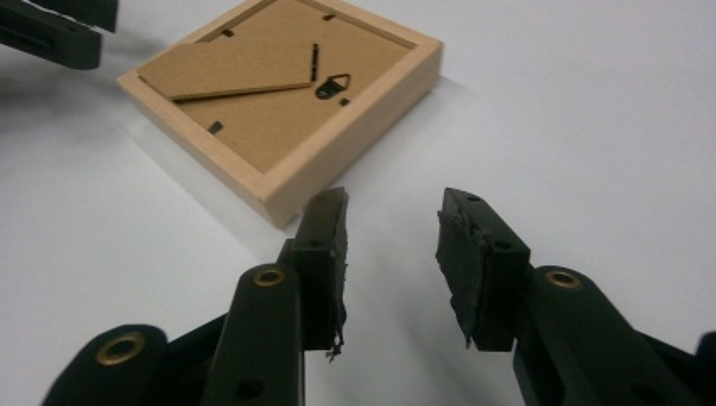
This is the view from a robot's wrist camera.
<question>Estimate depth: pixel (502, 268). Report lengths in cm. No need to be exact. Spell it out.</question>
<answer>Seven centimetres</answer>
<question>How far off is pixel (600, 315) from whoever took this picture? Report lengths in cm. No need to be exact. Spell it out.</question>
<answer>Six centimetres</answer>
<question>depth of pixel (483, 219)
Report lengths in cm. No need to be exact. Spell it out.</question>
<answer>Eight centimetres</answer>
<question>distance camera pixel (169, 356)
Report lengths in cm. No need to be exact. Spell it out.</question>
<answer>Six centimetres</answer>
